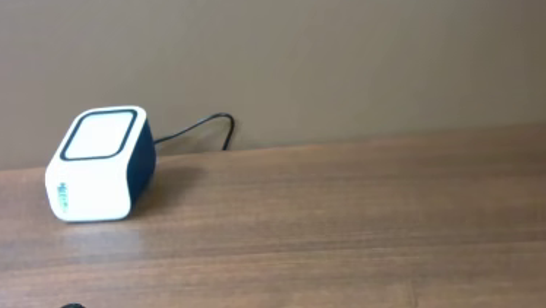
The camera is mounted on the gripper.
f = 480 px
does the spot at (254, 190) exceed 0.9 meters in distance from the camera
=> No.
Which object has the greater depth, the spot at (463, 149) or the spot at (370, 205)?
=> spot at (463, 149)
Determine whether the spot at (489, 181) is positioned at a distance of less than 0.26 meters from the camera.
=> No.
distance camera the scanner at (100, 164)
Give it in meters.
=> 0.507
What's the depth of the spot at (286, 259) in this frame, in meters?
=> 0.417
